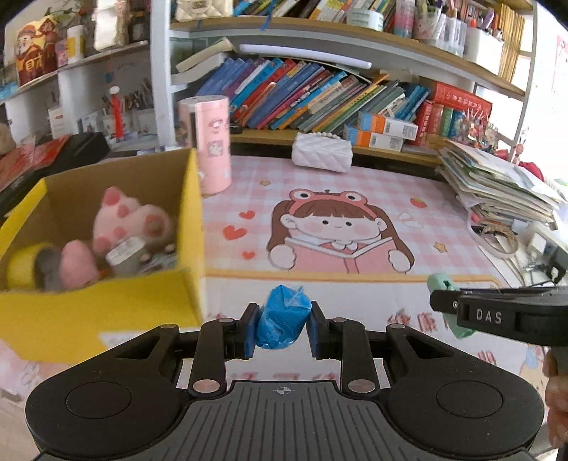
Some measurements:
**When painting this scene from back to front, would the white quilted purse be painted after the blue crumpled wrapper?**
no

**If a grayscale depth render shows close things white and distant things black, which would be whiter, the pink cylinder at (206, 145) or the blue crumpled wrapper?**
the blue crumpled wrapper

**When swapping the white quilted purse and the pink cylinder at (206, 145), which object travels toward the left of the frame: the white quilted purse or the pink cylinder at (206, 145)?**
the white quilted purse

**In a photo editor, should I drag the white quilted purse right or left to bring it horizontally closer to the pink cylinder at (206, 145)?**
left

